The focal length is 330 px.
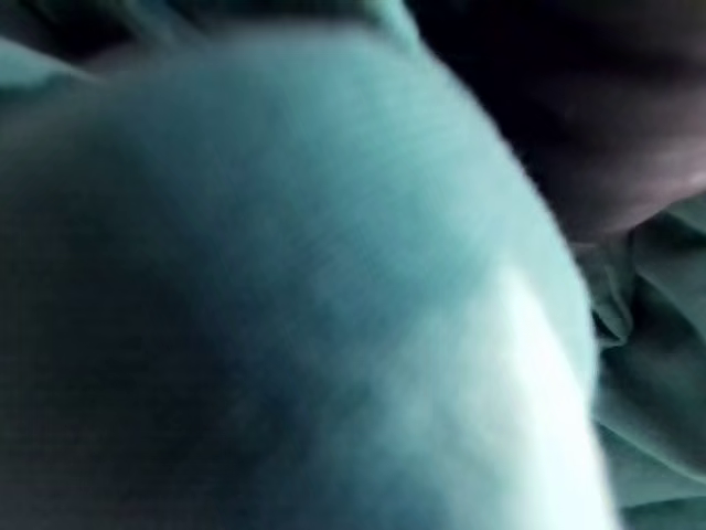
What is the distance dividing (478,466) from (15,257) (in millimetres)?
45

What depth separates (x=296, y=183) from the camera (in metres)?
0.033

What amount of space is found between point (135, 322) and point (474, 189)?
0.036 metres

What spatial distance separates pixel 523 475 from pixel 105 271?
0.042 m

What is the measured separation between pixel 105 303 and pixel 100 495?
15 millimetres

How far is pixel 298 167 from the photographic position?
1.29 inches

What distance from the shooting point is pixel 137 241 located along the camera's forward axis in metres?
0.030

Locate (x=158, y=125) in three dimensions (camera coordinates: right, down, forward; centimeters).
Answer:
(-2.0, -1.4, 3.2)

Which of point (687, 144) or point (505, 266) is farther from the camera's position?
point (687, 144)

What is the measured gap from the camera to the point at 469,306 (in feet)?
0.111

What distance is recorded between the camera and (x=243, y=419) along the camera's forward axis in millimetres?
27

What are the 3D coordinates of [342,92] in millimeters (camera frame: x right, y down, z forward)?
(-3, -20, 37)

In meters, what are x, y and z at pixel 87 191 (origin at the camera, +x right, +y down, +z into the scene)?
(-0.025, -0.007, 0.030)

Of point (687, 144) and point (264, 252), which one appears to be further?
point (687, 144)

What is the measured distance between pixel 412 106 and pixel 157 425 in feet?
0.125

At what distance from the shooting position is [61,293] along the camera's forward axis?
2.8 cm

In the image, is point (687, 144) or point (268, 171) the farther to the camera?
point (687, 144)

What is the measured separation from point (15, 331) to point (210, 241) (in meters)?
0.016

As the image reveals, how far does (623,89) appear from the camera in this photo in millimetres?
57

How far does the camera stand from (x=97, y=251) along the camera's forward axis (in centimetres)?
2.9

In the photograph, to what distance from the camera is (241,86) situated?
0.033m
